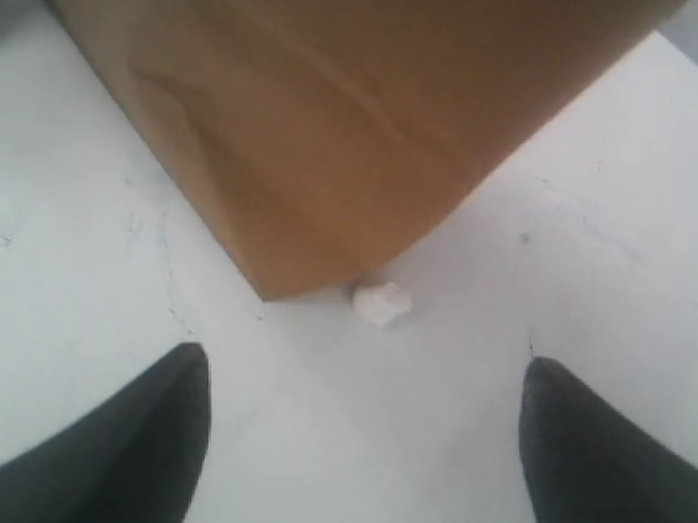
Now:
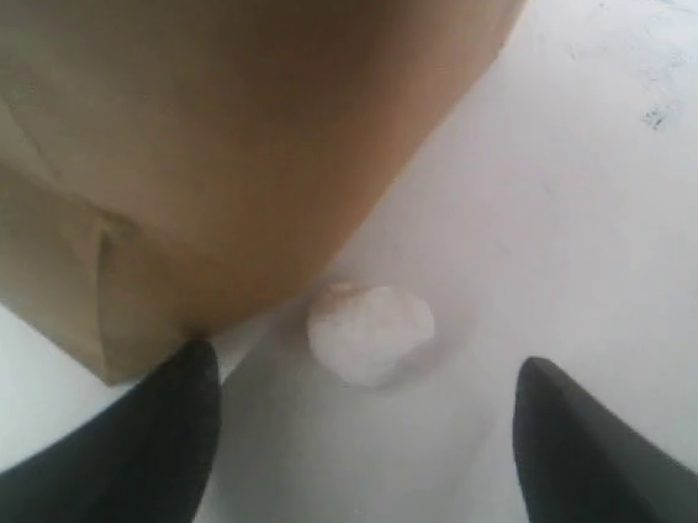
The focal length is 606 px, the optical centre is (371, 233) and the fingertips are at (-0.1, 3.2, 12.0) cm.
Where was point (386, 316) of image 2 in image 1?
[393, 296]
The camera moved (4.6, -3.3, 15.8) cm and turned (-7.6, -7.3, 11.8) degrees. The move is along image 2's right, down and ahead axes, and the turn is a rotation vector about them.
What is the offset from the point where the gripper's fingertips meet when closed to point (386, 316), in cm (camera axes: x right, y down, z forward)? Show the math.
Match in image 1: (393, 296)
Lens distortion: small
Without the rotation = (393, 296) rotated by (7.6, 7.3, -11.8) degrees = (475, 202)
Parallax in y = 202 − 316 = -114 px
Pixels from centre = 202 − 233 = -31 px
Depth = (focal length × move down − pixels from centre × move ahead) ÷ parallax = (606 × (-3.3) − (-31) × 15.8) ÷ (-114) = (-1999.8 − (-489.8)) ÷ (-114) = -1510 ÷ (-114) = 13.2 cm
Right of the camera = (x − centre x) × depth ÷ focal length = (386 − 371) × 13.2 ÷ 606 = 0.3 cm
Down from the camera = (y − centre y) × depth ÷ focal length = (316 − 233) × 13.2 ÷ 606 = 1.8 cm
Offset = (right, down, depth) − fingertips = (0.3, 1.8, 13.2) − (-0.1, 3.2, 12.0) = (0.4, -1.4, 1.2) cm
Is that point where the fingertips would close? no
